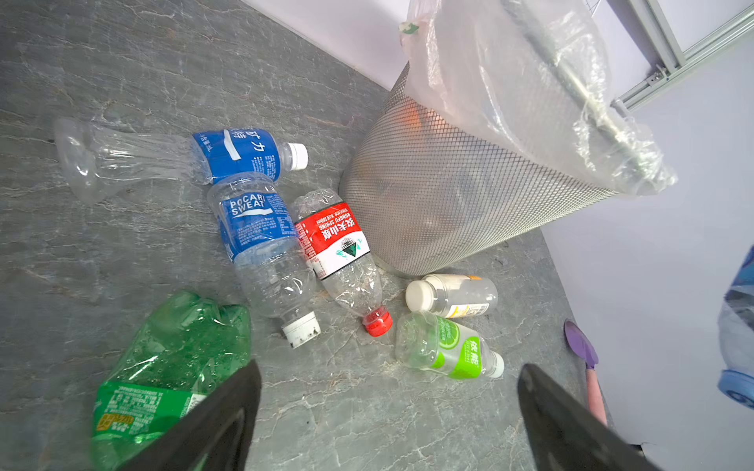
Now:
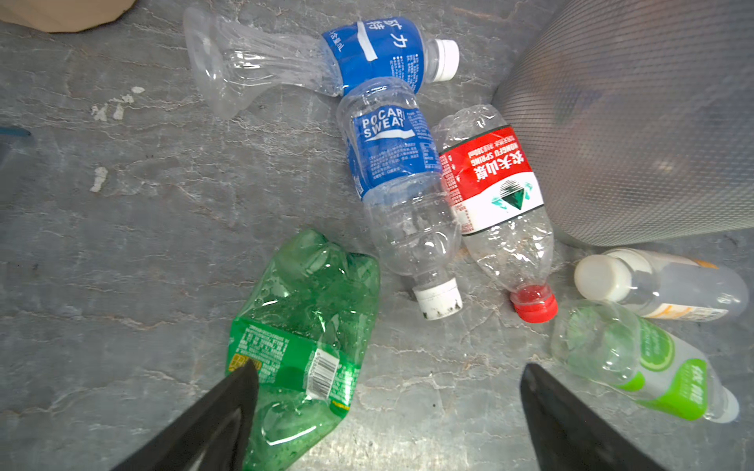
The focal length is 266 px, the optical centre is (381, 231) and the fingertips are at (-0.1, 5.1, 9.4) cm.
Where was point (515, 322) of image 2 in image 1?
[369, 340]
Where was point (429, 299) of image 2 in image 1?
[293, 331]
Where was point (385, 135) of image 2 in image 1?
[249, 213]
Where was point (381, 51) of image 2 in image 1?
[244, 153]
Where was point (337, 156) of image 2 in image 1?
[210, 229]
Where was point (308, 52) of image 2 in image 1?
[179, 150]
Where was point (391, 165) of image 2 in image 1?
[255, 234]
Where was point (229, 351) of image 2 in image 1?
[95, 415]
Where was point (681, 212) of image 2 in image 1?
[449, 244]
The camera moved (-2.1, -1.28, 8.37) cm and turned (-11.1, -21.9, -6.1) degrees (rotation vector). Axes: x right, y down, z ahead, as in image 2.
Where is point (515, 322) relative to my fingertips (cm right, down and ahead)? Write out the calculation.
Same point in image 1: (369, 340)
Lens distortion: small
With the camera's turn undone = (369, 340) rotated by (11.1, 21.9, 6.1) degrees = (463, 291)
Disparity in x = 463 - 515 = -52 px
Pixels from centre = 463 - 381 = 82 px
Depth = (focal length * move right - pixels from centre * move ahead) / disparity = (266 * (-2.1) - 82 * 8.37) / (-52) = (-558.6 - 686.34) / (-52) = -1244.94 / (-52) = 23.9 cm
Right of the camera ≈ 12.1 cm
Down from the camera ≈ 7.6 cm
From the fingertips = (right, down, depth) - fingertips = (12.1, 7.6, 23.9) - (-0.1, 5.1, 9.4) = (12.2, 2.5, 14.5) cm
Would closing now pinch that exact spot? no
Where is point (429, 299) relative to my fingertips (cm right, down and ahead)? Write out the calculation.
Same point in image 1: (293, 331)
Lens distortion: small
With the camera's turn undone = (293, 331) rotated by (11.1, 21.9, 6.1) degrees = (393, 268)
Disparity in x = 393 - 429 = -36 px
Pixels from centre = 393 - 381 = 12 px
Depth = (focal length * move right - pixels from centre * move ahead) / disparity = (266 * (-2.1) - 12 * 8.37) / (-36) = (-558.6 - 100.44) / (-36) = -659.04 / (-36) = 18.3 cm
Right of the camera ≈ 3.3 cm
Down from the camera ≈ 4.4 cm
From the fingertips = (right, down, depth) - fingertips = (3.3, 4.4, 18.3) - (-0.1, 5.1, 9.4) = (3.4, -0.7, 8.9) cm
Would closing now pinch that exact spot? no
